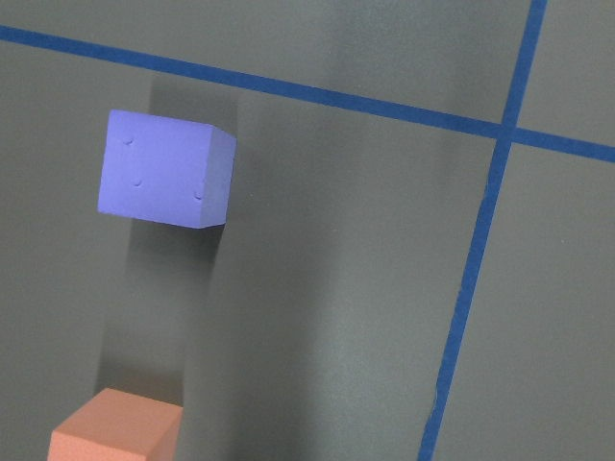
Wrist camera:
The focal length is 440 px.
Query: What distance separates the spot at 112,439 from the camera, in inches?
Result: about 10.8 in
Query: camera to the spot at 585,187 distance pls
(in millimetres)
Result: about 296 mm
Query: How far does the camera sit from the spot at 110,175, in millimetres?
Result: about 256 mm
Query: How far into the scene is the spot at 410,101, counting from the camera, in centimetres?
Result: about 30.0 cm
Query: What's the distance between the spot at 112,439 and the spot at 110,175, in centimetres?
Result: about 16.2 cm
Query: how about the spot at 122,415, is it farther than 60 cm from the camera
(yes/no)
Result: no
